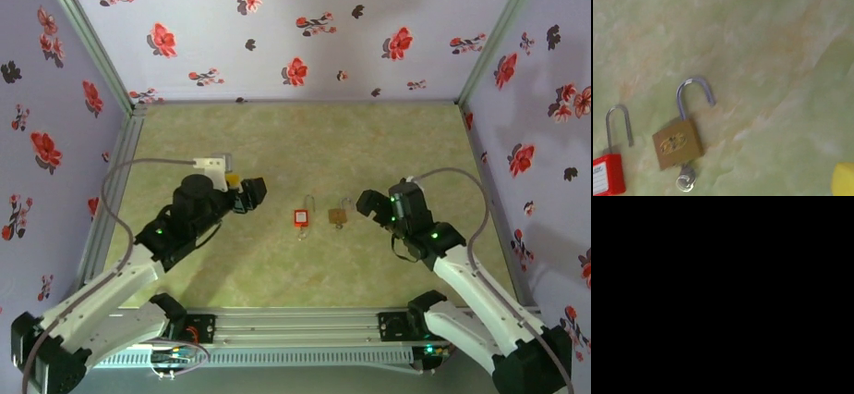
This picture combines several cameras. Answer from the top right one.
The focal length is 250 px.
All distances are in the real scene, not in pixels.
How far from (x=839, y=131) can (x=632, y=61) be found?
244mm

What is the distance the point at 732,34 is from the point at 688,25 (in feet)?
0.192

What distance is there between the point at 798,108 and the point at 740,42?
88 millimetres

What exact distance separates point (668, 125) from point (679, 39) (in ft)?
0.327

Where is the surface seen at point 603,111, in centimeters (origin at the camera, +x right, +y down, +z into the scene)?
(-15.9, 1.8, 31.5)

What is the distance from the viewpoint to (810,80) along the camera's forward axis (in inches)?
8.69

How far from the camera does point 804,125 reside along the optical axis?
0.218 m

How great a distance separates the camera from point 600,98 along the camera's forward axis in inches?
12.63

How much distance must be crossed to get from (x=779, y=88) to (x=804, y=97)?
0.023 meters

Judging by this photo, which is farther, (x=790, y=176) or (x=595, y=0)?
(x=595, y=0)

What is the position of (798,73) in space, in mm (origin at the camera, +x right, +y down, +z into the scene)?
(67, -22, 226)

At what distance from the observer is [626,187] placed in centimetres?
28.1

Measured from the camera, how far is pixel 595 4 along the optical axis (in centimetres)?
35.8

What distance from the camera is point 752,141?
23.3 centimetres

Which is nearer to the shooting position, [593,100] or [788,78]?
[788,78]

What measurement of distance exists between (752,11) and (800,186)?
170mm

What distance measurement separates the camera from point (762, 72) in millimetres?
239

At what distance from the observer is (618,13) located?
1.093ft

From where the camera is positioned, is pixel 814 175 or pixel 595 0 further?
pixel 595 0

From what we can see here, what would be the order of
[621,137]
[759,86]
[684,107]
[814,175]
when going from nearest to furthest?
[814,175]
[759,86]
[684,107]
[621,137]

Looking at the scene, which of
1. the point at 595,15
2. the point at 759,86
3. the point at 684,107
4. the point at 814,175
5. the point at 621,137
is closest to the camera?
the point at 814,175

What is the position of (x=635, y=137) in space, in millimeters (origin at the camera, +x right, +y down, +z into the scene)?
(-104, 46, 287)

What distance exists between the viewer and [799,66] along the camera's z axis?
22.6 centimetres
